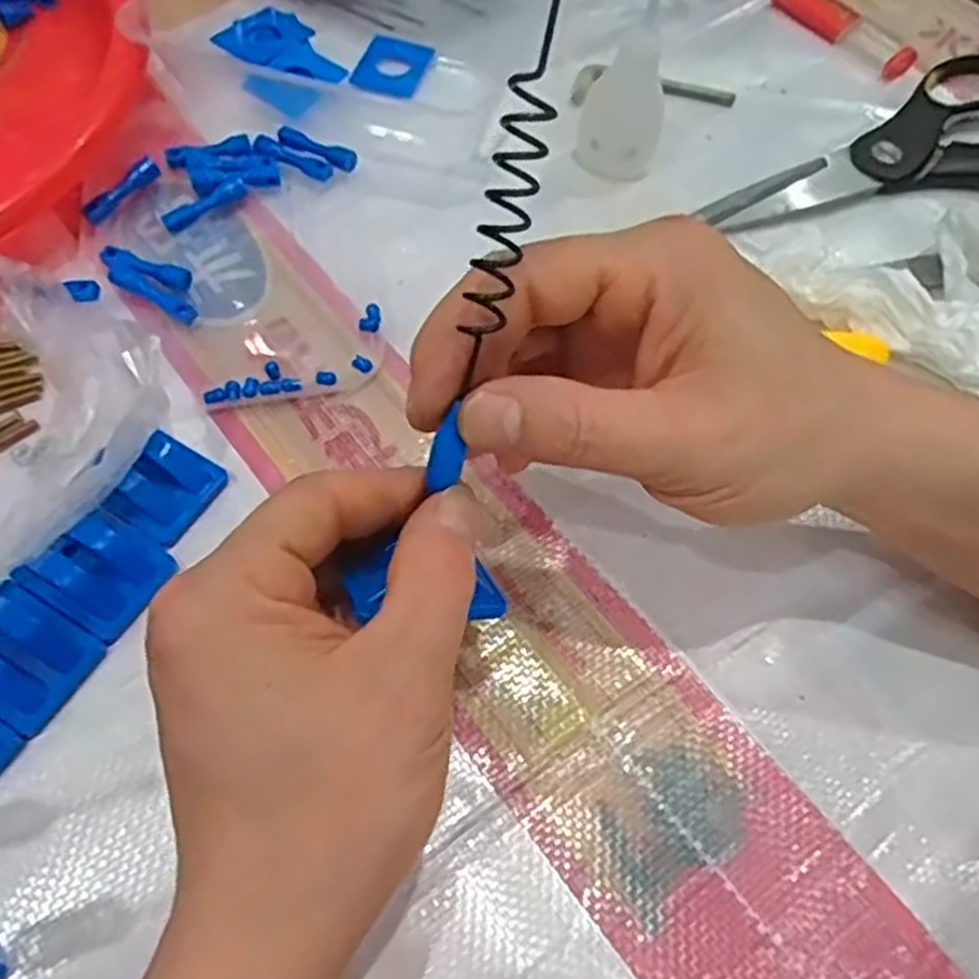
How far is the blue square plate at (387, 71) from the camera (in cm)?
39.9
